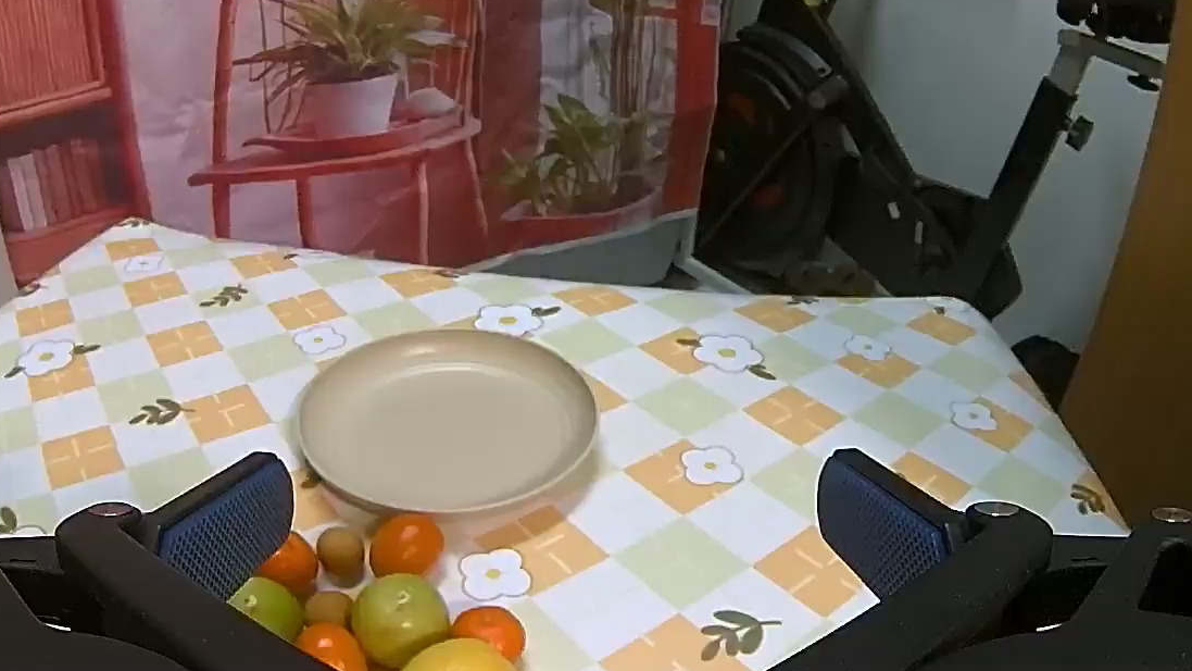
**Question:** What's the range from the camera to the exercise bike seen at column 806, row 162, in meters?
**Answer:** 1.480

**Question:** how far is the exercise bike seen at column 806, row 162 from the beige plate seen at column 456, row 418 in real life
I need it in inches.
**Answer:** 44.3

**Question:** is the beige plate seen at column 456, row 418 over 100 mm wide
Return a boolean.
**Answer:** True

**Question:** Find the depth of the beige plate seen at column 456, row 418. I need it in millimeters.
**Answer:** 541

